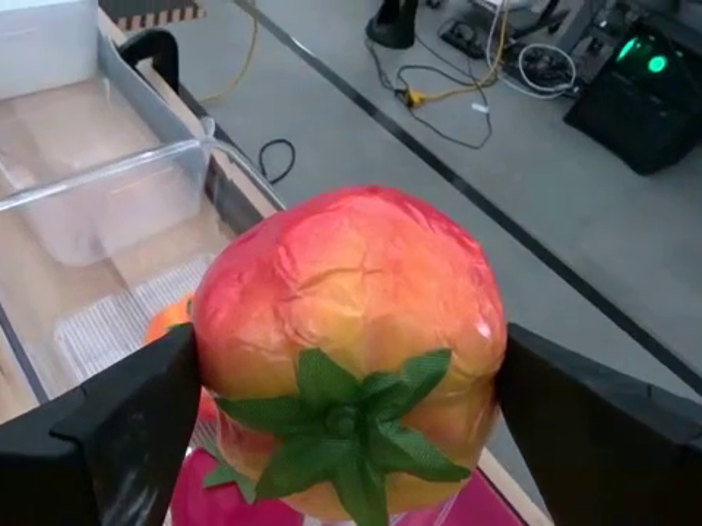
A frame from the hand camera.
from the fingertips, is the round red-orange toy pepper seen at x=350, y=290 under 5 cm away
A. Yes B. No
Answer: A. Yes
